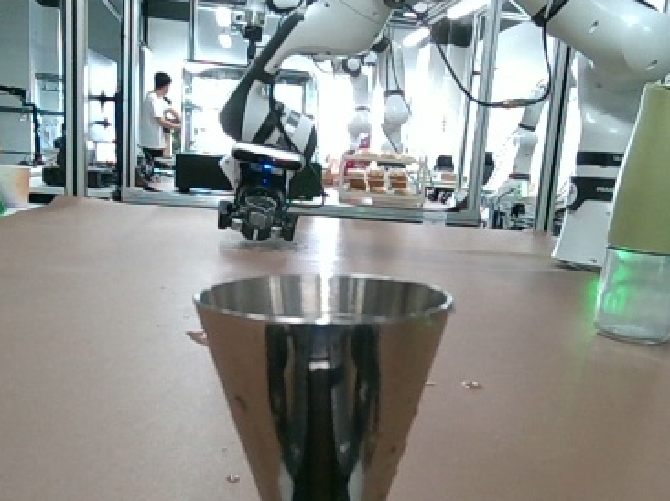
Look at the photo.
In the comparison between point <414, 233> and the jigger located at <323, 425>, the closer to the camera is the jigger located at <323, 425>.
